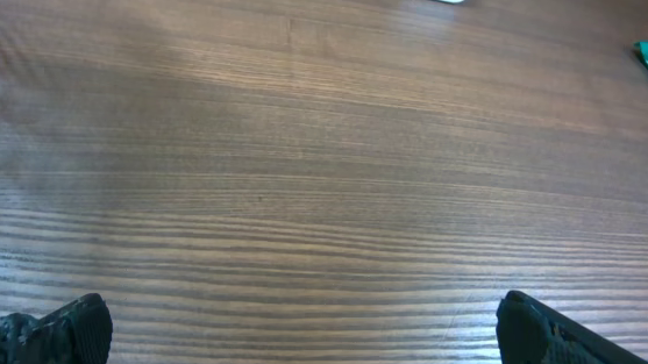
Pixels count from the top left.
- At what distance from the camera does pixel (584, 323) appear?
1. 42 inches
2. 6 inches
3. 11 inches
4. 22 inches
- 3
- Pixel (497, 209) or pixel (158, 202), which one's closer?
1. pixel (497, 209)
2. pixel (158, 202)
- 2
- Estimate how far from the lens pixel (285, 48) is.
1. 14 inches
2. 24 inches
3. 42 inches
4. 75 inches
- 1
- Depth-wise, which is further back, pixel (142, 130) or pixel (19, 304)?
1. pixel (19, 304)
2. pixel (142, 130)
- 2
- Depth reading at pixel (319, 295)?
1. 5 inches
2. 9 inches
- 2
